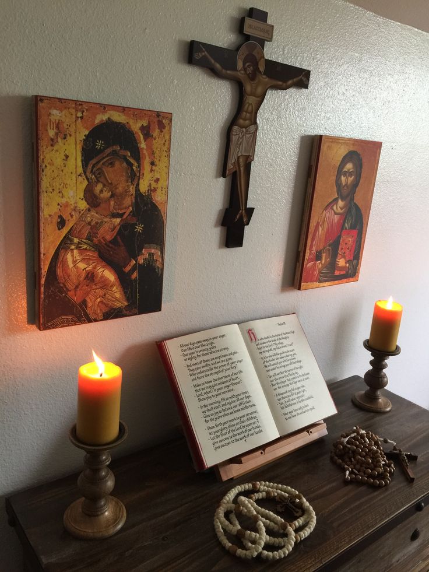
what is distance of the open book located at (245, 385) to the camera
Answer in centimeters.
Approximately 113.2 cm.
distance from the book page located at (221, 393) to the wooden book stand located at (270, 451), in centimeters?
Approximately 11.8 cm.
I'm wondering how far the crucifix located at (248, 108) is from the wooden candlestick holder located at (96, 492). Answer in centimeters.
Approximately 58.7 cm.
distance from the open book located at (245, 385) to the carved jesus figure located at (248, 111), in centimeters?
Approximately 41.7 cm.
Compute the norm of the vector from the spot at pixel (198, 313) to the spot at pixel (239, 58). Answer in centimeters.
Approximately 38.8 cm.
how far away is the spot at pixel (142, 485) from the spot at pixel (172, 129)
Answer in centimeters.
Approximately 51.1 cm.
